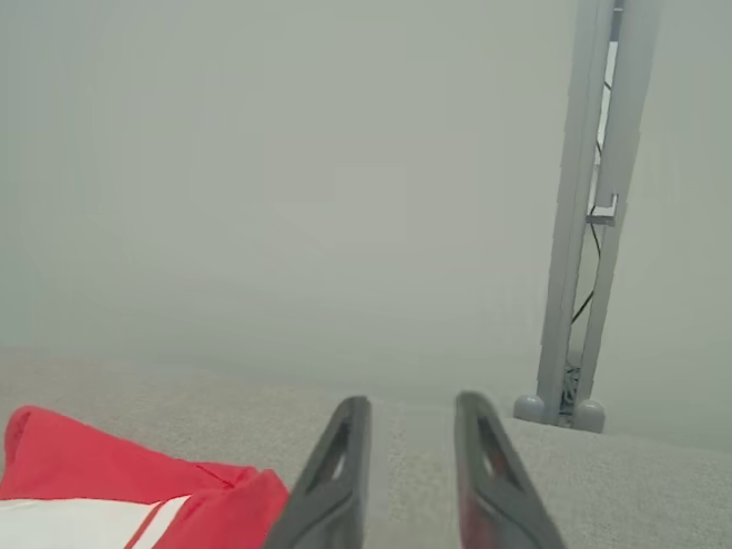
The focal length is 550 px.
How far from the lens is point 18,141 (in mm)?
857

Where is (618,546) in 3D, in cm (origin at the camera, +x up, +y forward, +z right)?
(-15.1, 27.7, 14.0)

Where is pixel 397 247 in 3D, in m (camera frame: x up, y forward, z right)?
(0.032, 0.706, 0.039)

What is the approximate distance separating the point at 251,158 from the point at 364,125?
159 millimetres

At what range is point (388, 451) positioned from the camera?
0.372m

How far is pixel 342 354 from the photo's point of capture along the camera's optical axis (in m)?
0.777

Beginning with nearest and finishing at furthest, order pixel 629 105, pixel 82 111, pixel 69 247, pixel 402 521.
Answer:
pixel 402 521
pixel 629 105
pixel 82 111
pixel 69 247

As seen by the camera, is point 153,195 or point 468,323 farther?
point 153,195

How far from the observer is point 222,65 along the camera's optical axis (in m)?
0.720

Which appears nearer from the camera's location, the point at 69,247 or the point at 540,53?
the point at 540,53

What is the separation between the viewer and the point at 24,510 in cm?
23.5

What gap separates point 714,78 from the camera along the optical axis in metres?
0.545

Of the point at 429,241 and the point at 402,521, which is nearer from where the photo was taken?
the point at 402,521

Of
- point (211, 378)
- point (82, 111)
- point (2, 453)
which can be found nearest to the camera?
point (2, 453)

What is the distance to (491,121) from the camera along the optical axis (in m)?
0.631

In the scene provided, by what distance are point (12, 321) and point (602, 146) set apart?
971 millimetres

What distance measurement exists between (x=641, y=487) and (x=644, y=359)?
0.352 m

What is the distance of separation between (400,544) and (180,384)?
28.9cm

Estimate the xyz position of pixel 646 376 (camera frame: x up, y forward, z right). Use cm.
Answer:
(-12.4, 64.6, 34.6)

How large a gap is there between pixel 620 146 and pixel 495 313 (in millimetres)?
234

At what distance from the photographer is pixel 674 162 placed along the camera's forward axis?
22.71 inches

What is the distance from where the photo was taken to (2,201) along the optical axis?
90.0cm

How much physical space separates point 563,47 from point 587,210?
0.171 m
